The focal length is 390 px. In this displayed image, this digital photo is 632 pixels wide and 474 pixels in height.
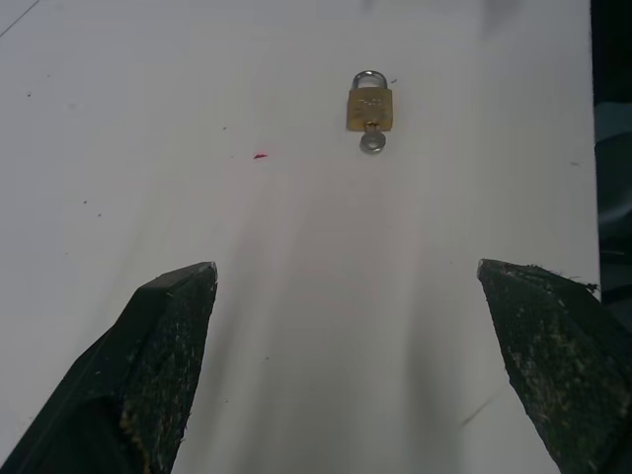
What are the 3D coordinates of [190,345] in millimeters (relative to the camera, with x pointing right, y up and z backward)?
(-27, -23, -82)

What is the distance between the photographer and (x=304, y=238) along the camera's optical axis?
0.592 feet

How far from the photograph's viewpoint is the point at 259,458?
0.452ft

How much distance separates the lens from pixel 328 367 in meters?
0.154

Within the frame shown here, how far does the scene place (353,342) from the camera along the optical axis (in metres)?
0.158

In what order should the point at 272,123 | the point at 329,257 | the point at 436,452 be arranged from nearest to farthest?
the point at 436,452 < the point at 329,257 < the point at 272,123

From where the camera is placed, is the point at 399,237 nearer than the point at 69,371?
No

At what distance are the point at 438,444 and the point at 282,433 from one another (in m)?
0.056

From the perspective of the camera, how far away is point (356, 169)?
0.649 ft

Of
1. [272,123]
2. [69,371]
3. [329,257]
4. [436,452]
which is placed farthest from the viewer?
[272,123]

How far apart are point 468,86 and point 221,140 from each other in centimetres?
14.2

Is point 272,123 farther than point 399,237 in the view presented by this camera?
Yes

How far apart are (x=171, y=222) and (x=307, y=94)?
0.106 metres

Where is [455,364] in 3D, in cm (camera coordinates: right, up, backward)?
(5.5, -5.0, -15.2)

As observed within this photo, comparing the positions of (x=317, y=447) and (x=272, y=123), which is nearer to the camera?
(x=317, y=447)

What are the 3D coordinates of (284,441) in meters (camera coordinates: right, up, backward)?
(-0.011, -0.073, -0.138)

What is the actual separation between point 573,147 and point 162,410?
219 millimetres

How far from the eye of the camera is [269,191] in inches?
7.62

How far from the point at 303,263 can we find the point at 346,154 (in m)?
0.065

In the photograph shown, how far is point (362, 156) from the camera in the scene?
201 mm

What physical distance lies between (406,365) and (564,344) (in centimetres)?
9.1

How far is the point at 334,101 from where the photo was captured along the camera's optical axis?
0.720ft

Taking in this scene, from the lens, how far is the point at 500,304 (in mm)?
92
